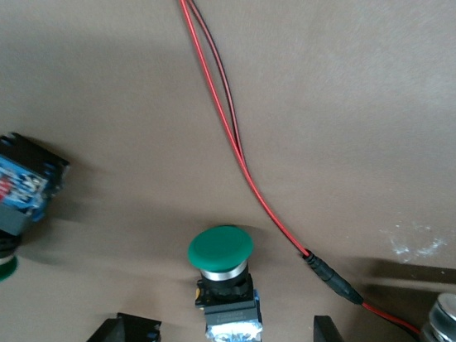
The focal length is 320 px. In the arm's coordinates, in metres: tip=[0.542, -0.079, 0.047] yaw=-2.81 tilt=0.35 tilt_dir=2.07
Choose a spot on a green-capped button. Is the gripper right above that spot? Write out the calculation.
Green-capped button: pixel (223, 285)
Going straight down, the gripper lands at: (220, 287)
Gap right in the picture ≈ 0.002 m
Gap up in the picture ≈ 0.002 m
Picture right, in the arm's axes = (cos(yaw), sin(yaw)) = (cos(-2.81), sin(-2.81)) = (-0.946, -0.326)
Picture up, in the arm's axes = (-sin(yaw), cos(yaw)) = (0.326, -0.946)
Move = gap right · picture right + gap up · picture up = 0.002 · (-0.946, -0.326) + 0.002 · (0.326, -0.946) = (-0.001, -0.003) m
Goal = tip + move = (0.542, -0.079) + (-0.001, -0.003) = (0.541, -0.082) m
Distance to move = √((-0.001)² + (-0.003)²) = 0.003 m
Lined up (within 0.02 m)? 0.003 < 0.02, so yes
